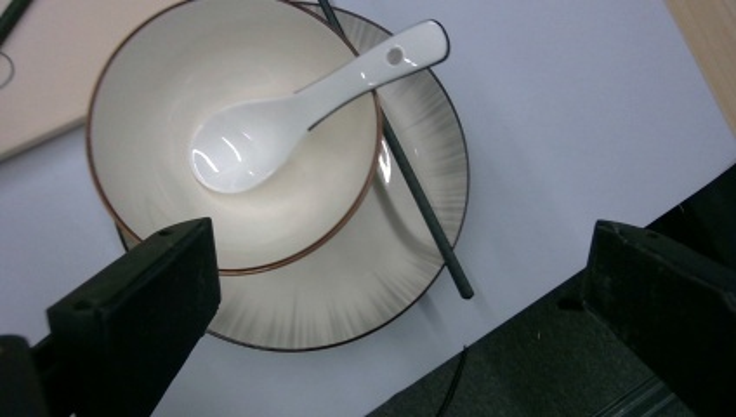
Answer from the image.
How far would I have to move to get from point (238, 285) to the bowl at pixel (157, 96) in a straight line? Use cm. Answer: 10.2 centimeters.
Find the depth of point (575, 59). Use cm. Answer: 25.6 centimeters.
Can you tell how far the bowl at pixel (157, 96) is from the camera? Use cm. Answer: 16.9 centimeters.
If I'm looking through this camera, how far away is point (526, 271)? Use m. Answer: 0.238 meters.
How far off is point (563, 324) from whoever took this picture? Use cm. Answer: 94.0 centimeters.
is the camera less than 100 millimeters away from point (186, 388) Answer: Nope.
